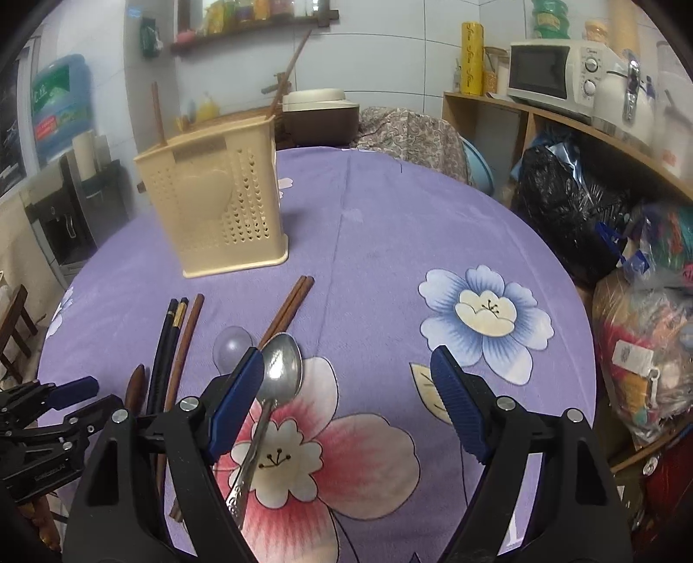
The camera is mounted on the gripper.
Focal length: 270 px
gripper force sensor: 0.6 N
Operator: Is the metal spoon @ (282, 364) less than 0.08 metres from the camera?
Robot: no
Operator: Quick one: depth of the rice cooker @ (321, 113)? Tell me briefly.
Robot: 0.64 metres or so.
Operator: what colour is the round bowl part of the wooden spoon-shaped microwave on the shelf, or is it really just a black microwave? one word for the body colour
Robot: White
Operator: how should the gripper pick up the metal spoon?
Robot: Grip it around the middle of the handle and keep it level as you lift.
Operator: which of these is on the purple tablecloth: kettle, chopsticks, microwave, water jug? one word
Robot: Chopsticks
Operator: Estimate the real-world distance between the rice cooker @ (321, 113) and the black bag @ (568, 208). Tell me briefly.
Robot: About 0.69 metres, straight-line.
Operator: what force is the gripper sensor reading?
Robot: The gripper force sensor reads 0.6 N.
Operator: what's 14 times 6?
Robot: 14 times 6 is 84.
